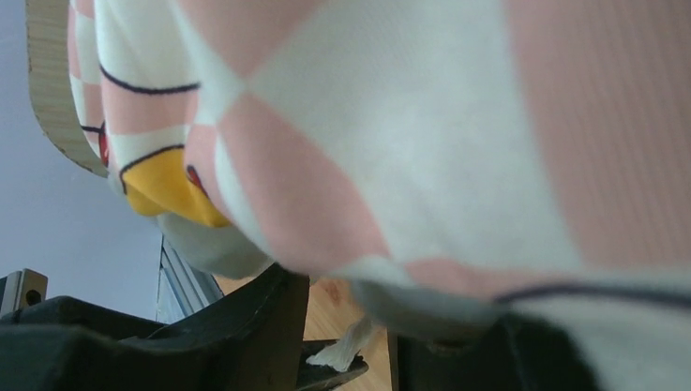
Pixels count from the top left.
I'd like the distance from the camera to the spot at pixel column 286, row 307.
(A) 10.9 cm (B) 21.2 cm
(A)
Say the depth of the spot at pixel column 347, row 300.
(A) 6.7 cm (B) 12.9 cm (C) 24.7 cm
(C)
Let me know the depth of the spot at pixel column 355, row 353.
(A) 17.3 cm (B) 9.3 cm (C) 2.7 cm (D) 5.0 cm
(A)
Depth reading at the spot at pixel column 437, row 374?
(A) 5.1 cm (B) 10.1 cm
(A)
Distance from camera to the spot at pixel column 17, row 95: does it exceed 30 cm?
(A) Yes (B) No
(A)
